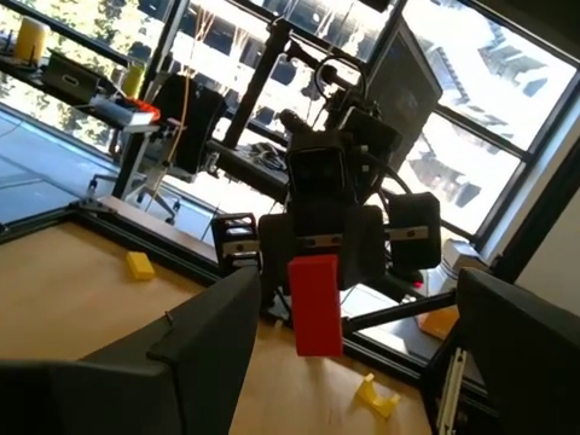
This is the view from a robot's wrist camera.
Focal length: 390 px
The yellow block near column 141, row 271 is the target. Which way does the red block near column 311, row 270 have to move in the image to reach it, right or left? left
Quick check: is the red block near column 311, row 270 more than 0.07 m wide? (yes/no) no
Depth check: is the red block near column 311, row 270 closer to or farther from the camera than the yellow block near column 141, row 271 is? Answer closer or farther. closer
